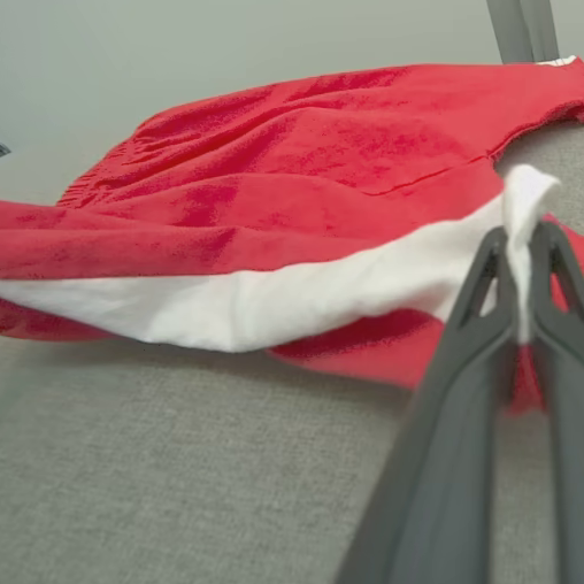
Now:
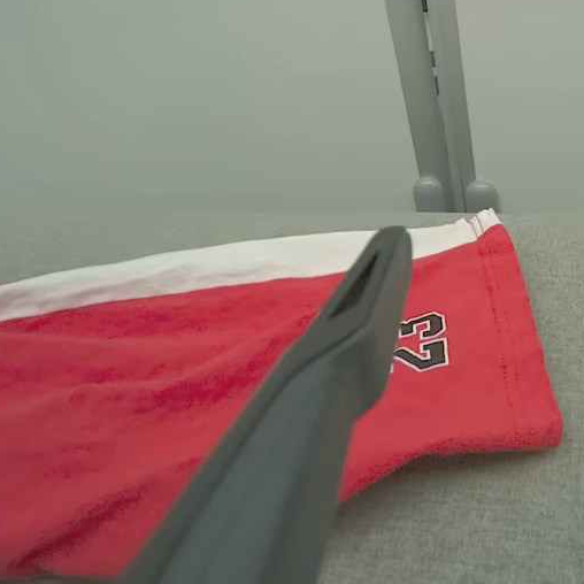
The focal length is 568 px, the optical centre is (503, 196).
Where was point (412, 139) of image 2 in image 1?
[494, 30]
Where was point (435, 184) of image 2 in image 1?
hidden
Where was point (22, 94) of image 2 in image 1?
[128, 28]
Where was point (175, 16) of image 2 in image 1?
out of view
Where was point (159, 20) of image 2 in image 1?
out of view
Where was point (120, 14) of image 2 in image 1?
out of view
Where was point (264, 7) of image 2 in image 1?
out of view
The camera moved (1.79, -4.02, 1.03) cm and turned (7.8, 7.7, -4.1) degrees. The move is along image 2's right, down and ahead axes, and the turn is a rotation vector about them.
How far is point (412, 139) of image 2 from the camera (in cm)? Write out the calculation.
Same point in image 1: (494, 30)
Lens distortion: small
Corrected for the turn = (494, 30) rotated by (-7.8, -7.7, 4.1) degrees = (427, 107)
Parallax in y = 107 − 139 = -32 px
Pixels from centre = 107 − 196 = -89 px
Depth = (focal length × move down − pixels from centre × move ahead) ÷ parallax = (568 × (-4.02) − (-89) × 1.03) ÷ (-32) = (-2283.36 − (-91.67)) ÷ (-32) = -2191.69 ÷ (-32) = 68.5 cm
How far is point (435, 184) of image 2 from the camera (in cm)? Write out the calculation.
Same point in image 1: hidden, so can't triangulate
Depth by eye ≈ 70.8 cm
